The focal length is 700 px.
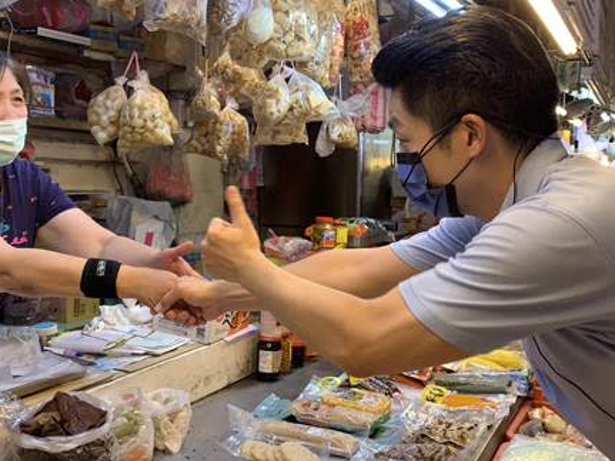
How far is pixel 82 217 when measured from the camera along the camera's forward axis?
8.01ft

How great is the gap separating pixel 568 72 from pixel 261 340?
5772 millimetres

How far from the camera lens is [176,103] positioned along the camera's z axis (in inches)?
185

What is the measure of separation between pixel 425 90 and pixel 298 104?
2.32m

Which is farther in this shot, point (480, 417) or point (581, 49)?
point (581, 49)

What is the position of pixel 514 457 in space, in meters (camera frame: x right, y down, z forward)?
(0.58, 0.63, 2.04)

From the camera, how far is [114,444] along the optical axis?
153 cm

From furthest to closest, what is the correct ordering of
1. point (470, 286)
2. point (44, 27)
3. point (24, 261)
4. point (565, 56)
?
point (565, 56) > point (44, 27) > point (24, 261) > point (470, 286)

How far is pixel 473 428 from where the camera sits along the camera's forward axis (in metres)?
2.16

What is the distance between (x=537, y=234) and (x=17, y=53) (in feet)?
12.2

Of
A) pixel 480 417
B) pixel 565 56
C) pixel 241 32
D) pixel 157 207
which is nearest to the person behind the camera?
pixel 480 417

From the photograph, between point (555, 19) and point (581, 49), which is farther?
point (581, 49)

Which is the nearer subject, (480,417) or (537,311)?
(537,311)

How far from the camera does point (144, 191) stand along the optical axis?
4.90m

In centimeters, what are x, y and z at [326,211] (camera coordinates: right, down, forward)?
(15, -16, 605)

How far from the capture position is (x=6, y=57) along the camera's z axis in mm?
2097

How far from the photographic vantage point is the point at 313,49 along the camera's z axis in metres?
3.30

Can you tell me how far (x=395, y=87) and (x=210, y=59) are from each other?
2159 mm

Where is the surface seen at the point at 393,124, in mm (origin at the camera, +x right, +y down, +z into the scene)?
(175, -218, 1468)

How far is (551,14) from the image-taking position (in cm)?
402

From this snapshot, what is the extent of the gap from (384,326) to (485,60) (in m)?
0.53

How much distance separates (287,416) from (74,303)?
101 centimetres

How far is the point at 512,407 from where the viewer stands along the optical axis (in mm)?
2488
